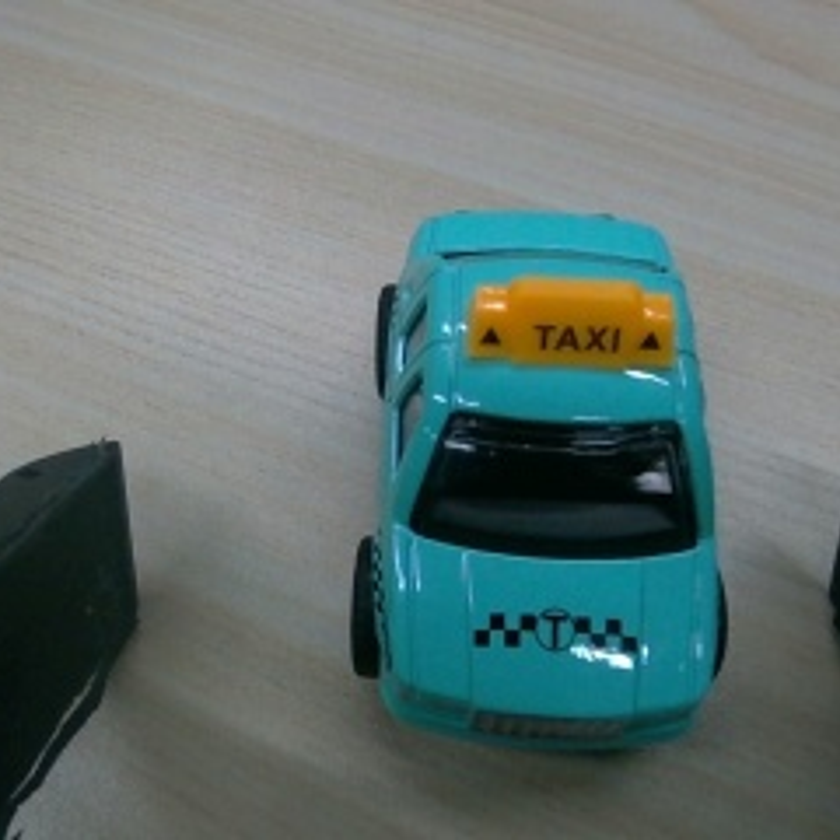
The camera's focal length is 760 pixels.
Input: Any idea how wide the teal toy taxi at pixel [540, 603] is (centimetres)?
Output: 3 cm.
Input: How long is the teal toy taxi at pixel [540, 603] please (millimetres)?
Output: 61 mm.
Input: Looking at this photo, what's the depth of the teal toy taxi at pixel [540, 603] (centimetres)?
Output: 7 cm.
